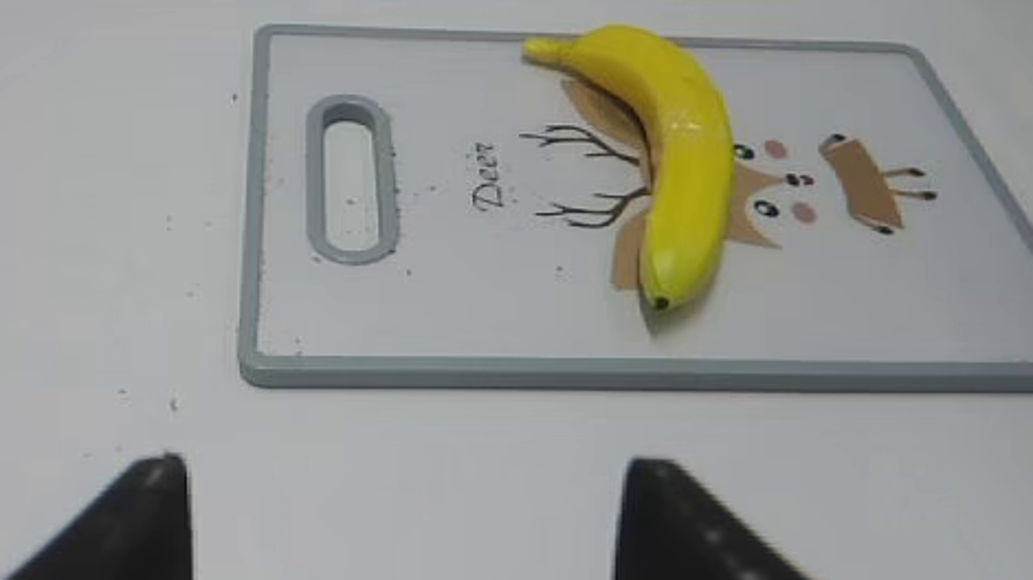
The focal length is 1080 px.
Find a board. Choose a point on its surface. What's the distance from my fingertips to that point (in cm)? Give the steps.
Where the fingertips would meet: pixel (403, 544), depth ≈ 12.0 cm
Board: pixel (994, 304), depth ≈ 46.9 cm
Forward = object depth - fingertip depth = 46.9 - 12.0 = 34.9 cm
Right of the fingertips ≈ 26.0 cm
Down from the fingertips ≈ -1.0 cm
Distance = √(forward² + right² + down²) = √(34.9² + 26.0² + (-1.0)²) = 43.5 cm
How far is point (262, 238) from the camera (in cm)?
46.3
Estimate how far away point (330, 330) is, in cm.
43.3
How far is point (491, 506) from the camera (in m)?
0.390
